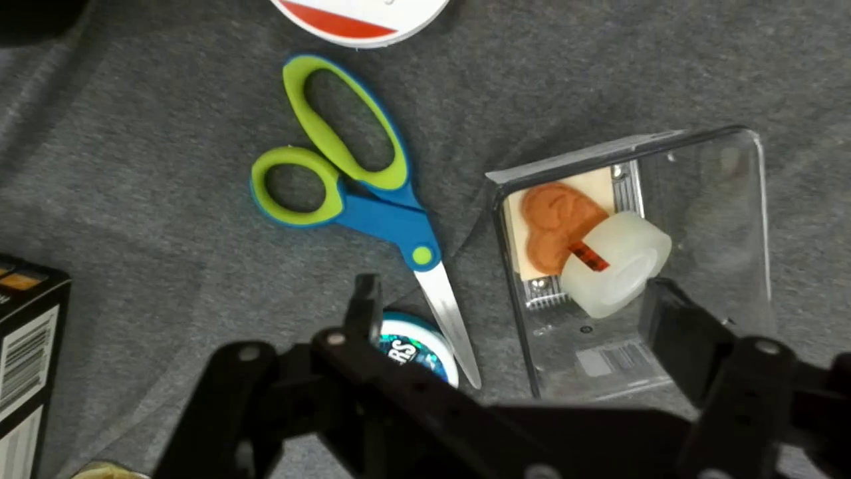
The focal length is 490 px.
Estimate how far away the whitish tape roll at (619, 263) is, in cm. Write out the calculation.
Physical size ≈ 5.3 cm
Opposite edges: (577, 304), (649, 223)
Apparent size = √((649 - 577)² + (304 - 223)²) = 108 px
Distance from the camera = focal length · physical size / apparent size = 490 · 5.3 / 108 = 24.0 cm
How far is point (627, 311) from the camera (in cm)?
26.7
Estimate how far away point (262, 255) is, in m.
0.273
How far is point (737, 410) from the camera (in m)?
0.086
